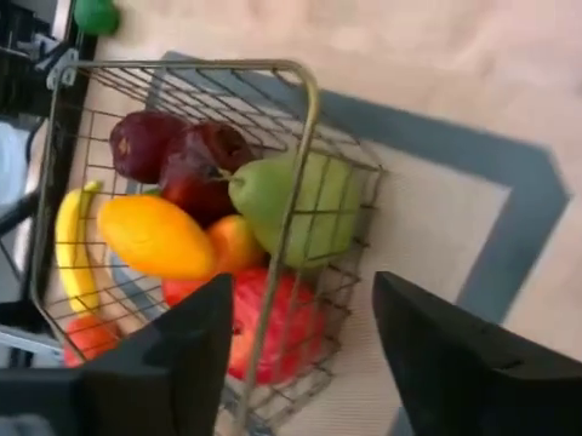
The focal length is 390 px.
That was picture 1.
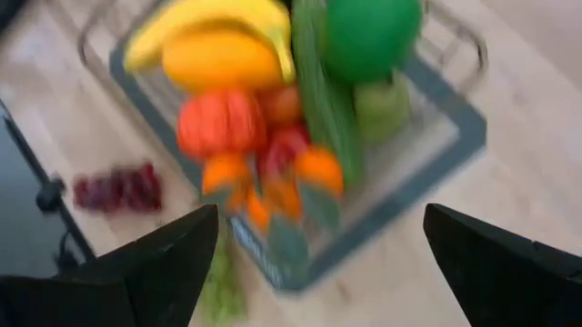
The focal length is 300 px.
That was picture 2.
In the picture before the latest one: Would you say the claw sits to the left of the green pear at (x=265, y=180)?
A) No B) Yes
A
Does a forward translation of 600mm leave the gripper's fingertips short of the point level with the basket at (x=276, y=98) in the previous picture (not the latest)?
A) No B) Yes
A
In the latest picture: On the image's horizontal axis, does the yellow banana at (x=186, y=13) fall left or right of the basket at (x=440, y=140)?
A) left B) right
A
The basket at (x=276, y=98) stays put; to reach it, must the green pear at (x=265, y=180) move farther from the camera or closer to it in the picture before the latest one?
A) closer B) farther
B
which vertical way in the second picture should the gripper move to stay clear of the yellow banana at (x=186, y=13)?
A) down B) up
A
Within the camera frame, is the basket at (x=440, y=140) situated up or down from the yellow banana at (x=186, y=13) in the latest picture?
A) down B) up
A
